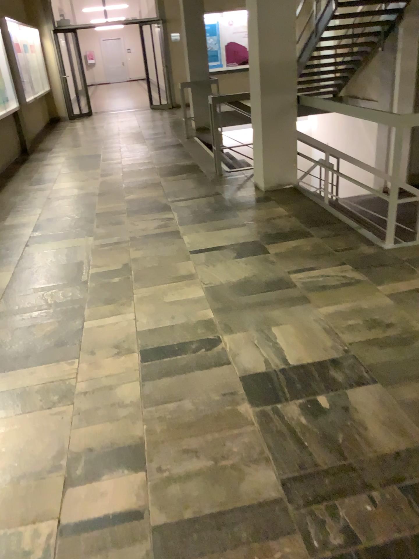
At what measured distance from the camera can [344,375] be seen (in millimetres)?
2092

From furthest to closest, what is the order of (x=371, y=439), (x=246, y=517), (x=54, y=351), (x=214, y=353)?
(x=54, y=351) > (x=214, y=353) > (x=371, y=439) > (x=246, y=517)

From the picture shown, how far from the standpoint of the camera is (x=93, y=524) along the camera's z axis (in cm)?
153

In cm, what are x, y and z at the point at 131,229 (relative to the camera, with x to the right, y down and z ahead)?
(-70, -40, 414)

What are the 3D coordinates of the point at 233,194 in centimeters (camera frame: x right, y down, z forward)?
(26, -82, 478)

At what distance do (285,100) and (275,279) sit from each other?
2.36 m

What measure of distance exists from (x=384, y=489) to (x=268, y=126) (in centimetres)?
383

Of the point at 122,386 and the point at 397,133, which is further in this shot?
the point at 397,133

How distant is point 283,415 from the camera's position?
1.90m

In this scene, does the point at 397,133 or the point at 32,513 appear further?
the point at 397,133

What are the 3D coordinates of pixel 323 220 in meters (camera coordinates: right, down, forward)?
(0.97, -0.45, 3.92)

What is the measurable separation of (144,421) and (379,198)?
2400 millimetres

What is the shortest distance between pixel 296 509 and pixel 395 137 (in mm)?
2459

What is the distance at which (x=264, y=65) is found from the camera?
14.7 feet

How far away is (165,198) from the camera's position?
4.84 metres

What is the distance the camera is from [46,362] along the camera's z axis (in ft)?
7.93

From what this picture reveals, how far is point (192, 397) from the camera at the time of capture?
2062 millimetres

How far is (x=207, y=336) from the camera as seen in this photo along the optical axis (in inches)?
98.3

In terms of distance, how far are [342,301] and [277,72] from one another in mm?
2786

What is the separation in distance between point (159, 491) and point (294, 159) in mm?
3863

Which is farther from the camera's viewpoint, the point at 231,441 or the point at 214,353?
the point at 214,353

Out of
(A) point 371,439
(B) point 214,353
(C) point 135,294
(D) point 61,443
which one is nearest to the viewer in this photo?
(A) point 371,439

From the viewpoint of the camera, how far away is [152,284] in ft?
10.2
